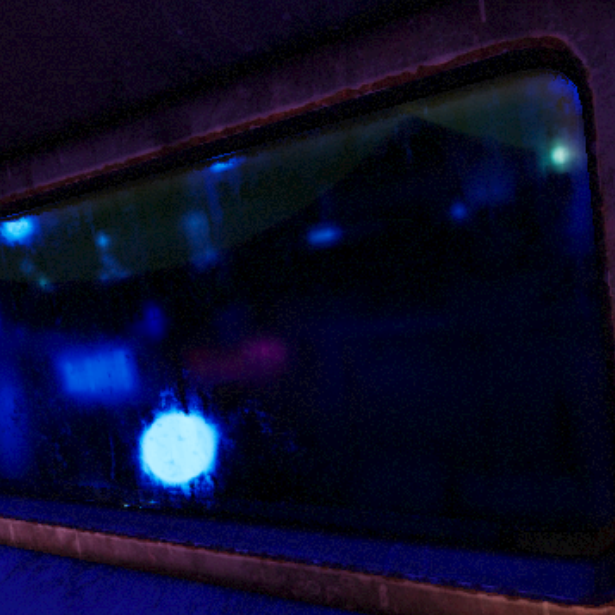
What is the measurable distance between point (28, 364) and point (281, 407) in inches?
44.2

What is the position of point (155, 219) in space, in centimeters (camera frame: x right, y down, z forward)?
(-49, -28, 174)

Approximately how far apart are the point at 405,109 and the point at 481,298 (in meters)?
0.50

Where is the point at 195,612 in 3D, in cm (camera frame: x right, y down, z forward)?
(-32, 87, 153)

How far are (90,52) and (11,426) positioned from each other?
162 cm

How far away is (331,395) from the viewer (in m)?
1.57

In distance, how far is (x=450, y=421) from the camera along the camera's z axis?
1.45 m

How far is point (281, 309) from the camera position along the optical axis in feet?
5.24

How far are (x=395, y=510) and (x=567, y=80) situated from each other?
113 cm

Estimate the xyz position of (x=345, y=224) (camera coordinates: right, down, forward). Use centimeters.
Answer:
(9, -22, 149)

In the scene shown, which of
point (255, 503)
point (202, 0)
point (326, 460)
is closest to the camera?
point (202, 0)

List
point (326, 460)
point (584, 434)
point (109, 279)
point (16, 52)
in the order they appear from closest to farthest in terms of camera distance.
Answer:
point (16, 52)
point (584, 434)
point (326, 460)
point (109, 279)

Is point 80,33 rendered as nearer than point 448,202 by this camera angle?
Yes

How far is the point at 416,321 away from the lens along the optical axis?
145cm

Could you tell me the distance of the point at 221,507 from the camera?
1.79 m

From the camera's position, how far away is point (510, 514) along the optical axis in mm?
1418

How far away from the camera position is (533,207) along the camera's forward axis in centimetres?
131

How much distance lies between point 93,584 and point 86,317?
90 cm

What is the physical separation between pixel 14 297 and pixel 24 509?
2.73ft

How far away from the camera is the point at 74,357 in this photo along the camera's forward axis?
197cm

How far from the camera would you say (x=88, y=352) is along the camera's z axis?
194 cm

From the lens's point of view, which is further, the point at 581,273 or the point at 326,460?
the point at 326,460

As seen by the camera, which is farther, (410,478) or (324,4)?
(410,478)
